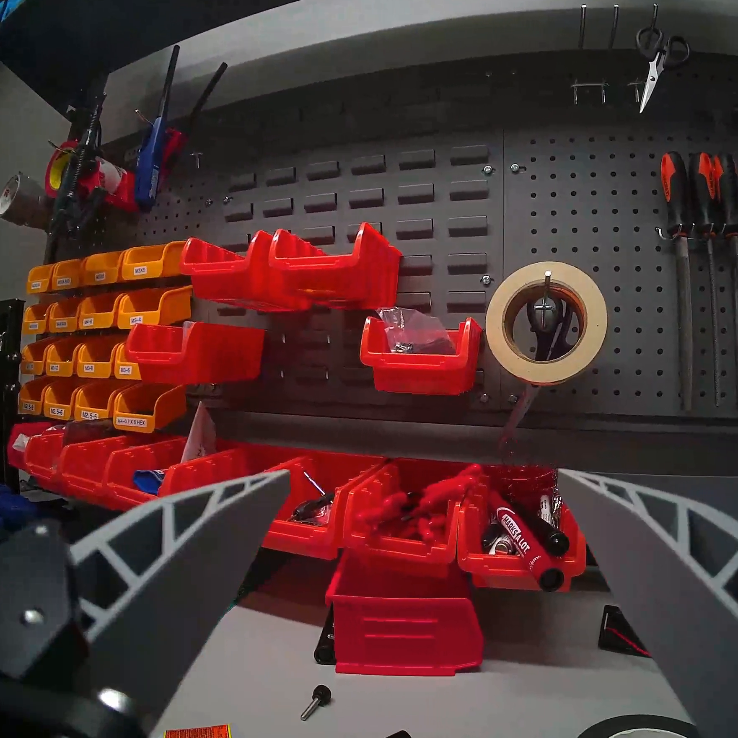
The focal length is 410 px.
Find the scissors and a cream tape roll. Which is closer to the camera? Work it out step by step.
Scissors: at (547, 314), depth ≈ 45.0 cm
Cream tape roll: at (498, 326), depth ≈ 40.4 cm
Comparison: 40.4 < 45.0
Answer: cream tape roll
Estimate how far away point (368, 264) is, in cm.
42.9
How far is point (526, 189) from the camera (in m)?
0.518
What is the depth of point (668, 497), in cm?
7.8
